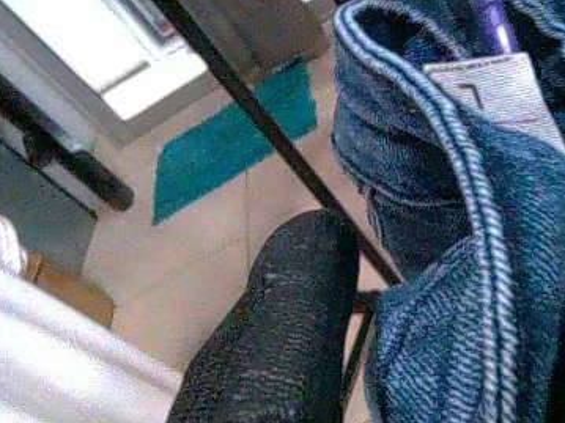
<question>Tell me the distance from the camera to the denim at (491, 296).</question>
<answer>about 2.5 inches</answer>
<question>Out of the surface at (391, 106) and the surface at (60, 349), which is closer in?</question>
<answer>the surface at (391, 106)</answer>
<question>Find the depth of the surface at (523, 305).</question>
<answer>about 2.5 inches</answer>
<question>Estimate the distance from the camera to the surface at (279, 288).</question>
<answer>about 2.9 inches</answer>
<question>Next: the surface at (44, 307) or the surface at (416, 288), which is closer to the camera?</question>
<answer>the surface at (416, 288)</answer>
<question>Depth estimate for the surface at (266, 335), please.</question>
<answer>about 2.6 inches</answer>
<question>The denim at (491, 296) from the surface at (391, 106), distance?</question>
<answer>about 1.2 inches</answer>
